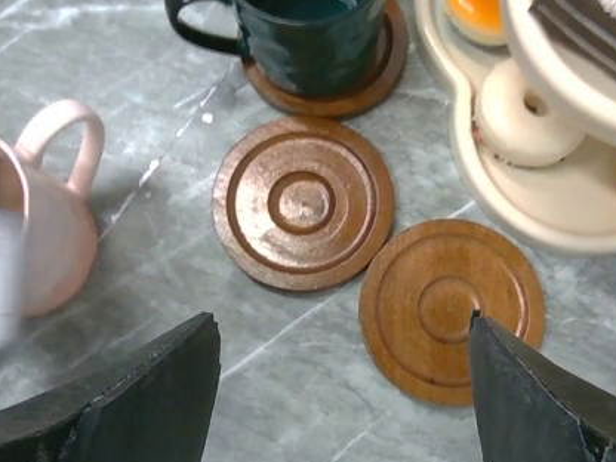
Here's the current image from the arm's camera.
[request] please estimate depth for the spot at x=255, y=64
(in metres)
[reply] It's about 0.378 m away.
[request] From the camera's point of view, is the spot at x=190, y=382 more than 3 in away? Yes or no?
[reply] Yes.
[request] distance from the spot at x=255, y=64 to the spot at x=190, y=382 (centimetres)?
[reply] Around 28.8 cm.
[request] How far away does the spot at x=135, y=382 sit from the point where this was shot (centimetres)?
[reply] That's 9.9 cm.
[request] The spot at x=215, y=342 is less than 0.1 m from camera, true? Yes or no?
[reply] No.
